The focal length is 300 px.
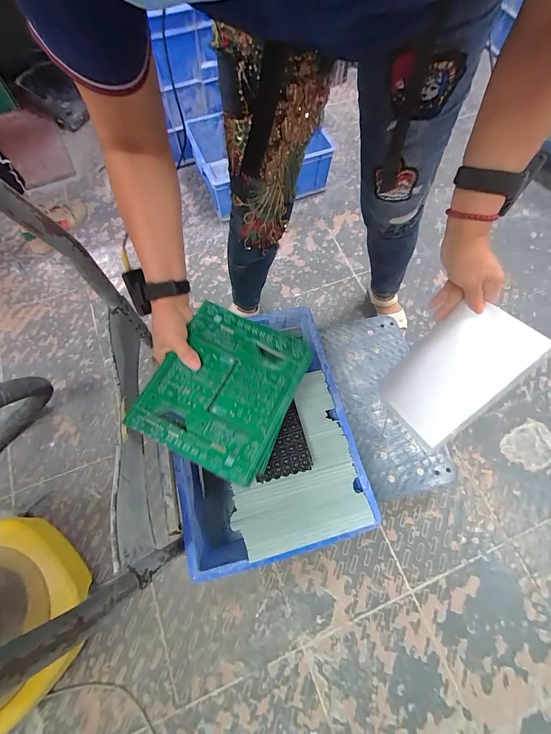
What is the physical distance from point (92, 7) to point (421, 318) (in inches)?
41.42

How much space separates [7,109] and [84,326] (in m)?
1.179

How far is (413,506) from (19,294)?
4.851ft

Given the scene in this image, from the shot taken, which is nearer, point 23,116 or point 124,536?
point 124,536

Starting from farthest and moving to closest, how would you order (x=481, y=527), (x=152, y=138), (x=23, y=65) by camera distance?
(x=23, y=65) > (x=481, y=527) > (x=152, y=138)

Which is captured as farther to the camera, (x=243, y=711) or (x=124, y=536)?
(x=243, y=711)

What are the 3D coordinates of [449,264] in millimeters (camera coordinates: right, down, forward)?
(247, -146, 424)

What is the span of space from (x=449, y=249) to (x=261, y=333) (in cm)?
29.3

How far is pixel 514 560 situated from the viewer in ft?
2.663

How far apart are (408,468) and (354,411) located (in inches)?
7.34

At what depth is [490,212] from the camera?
368 millimetres

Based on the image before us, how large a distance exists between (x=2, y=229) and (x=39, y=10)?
1.295m

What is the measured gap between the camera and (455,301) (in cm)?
45.8

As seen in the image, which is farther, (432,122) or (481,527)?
(481,527)

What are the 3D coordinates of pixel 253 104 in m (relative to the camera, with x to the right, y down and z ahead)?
(-0.034, -0.393, 0.446)

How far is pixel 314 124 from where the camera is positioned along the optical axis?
500 millimetres

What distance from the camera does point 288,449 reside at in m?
0.530

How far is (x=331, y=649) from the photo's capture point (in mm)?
742

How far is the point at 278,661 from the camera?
73.1 cm

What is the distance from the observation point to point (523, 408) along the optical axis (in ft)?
3.080

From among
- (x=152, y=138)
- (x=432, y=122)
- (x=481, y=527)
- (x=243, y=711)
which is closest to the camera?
(x=152, y=138)

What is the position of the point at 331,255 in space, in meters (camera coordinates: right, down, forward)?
(0.216, -0.428, 1.141)

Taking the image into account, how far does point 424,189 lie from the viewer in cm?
56.3
